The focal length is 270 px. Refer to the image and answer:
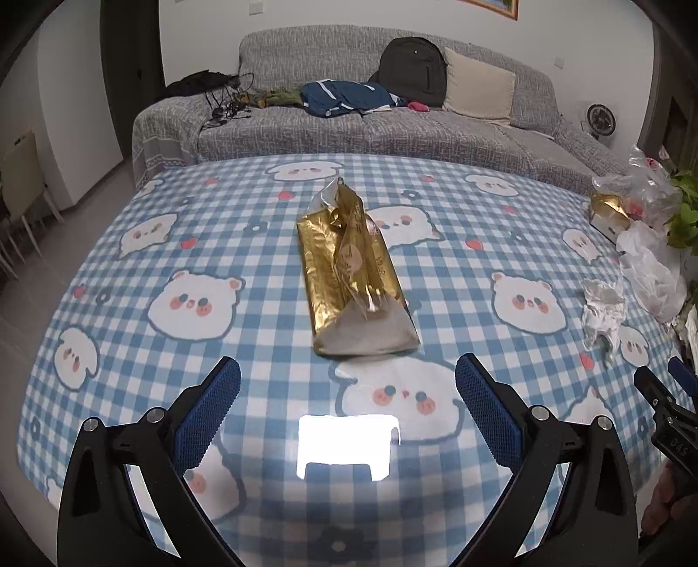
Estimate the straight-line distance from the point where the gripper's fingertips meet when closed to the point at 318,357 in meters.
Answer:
0.074

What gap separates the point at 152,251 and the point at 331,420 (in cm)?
29.4

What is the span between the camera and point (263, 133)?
0.767 m

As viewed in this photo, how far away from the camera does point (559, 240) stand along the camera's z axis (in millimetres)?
321

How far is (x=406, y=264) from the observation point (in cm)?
26.7

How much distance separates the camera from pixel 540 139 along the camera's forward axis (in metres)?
1.024

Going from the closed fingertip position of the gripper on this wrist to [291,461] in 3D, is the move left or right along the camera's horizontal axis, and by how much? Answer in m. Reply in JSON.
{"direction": "left", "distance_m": 0.036}

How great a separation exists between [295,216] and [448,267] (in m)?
0.187

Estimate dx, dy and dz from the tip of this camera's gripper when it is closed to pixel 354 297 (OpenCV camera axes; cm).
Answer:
(0.5, -2.8, 2.7)

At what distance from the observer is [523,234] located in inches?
12.55

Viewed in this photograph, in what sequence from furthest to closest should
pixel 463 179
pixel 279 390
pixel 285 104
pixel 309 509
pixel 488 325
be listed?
pixel 285 104 → pixel 463 179 → pixel 488 325 → pixel 279 390 → pixel 309 509

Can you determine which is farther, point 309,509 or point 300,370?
point 300,370

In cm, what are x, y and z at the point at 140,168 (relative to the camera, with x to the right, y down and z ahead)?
(-82.2, -47.1, 76.0)

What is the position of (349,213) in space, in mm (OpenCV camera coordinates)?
(3, -57, 208)

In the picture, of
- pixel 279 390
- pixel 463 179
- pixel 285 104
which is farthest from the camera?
pixel 285 104

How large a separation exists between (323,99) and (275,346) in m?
1.018

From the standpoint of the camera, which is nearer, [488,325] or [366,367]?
[366,367]

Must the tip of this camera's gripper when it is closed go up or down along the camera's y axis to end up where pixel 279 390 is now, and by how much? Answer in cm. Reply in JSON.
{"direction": "down", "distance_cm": 4.0}

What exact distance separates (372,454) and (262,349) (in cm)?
11.4

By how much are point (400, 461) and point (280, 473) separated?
0.079m

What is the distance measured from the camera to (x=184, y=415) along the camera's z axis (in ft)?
0.216

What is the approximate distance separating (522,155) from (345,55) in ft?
3.229

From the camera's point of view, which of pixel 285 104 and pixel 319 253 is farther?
pixel 285 104

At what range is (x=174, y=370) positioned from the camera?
18.1 cm

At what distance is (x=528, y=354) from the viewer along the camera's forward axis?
0.653ft

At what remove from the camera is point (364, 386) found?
185 mm

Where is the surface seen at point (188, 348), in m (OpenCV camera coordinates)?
(-0.134, 0.052, 0.196)
